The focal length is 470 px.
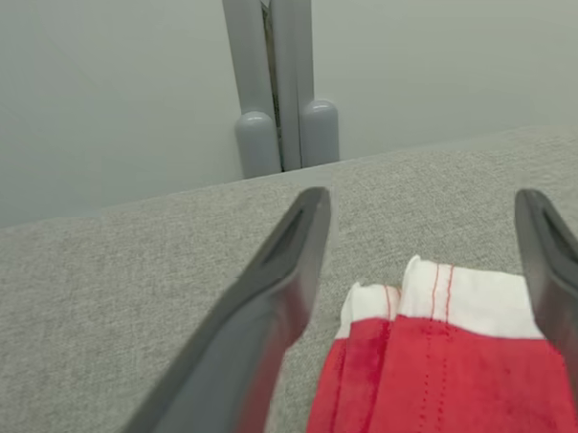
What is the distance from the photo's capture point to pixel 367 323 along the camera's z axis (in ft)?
0.52

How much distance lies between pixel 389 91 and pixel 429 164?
0.32 metres

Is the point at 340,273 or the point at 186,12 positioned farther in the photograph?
the point at 186,12

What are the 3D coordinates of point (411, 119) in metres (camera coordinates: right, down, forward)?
(0.148, -0.120, 0.550)

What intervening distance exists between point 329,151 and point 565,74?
34.6 centimetres

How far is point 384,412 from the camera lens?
134 mm

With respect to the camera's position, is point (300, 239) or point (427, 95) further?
point (427, 95)

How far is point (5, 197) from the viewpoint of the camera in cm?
49.9

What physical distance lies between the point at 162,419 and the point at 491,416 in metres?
0.10

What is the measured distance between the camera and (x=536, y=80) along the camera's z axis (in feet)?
1.82

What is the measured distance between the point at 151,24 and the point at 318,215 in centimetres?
38.0

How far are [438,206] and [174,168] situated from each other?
0.37m

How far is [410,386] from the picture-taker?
0.14m

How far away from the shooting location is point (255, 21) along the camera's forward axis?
1.443 ft

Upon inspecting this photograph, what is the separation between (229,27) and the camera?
0.43m

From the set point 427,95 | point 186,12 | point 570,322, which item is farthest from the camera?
point 427,95

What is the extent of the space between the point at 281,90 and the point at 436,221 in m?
0.34

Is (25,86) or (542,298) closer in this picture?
(542,298)

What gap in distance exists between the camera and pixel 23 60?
41.9 centimetres

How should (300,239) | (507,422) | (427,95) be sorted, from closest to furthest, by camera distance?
(300,239) < (507,422) < (427,95)

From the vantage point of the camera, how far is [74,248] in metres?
0.21

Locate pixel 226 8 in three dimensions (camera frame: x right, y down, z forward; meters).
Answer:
(-0.055, -0.185, 0.422)

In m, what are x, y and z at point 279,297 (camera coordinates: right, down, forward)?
(-0.001, 0.014, 0.082)
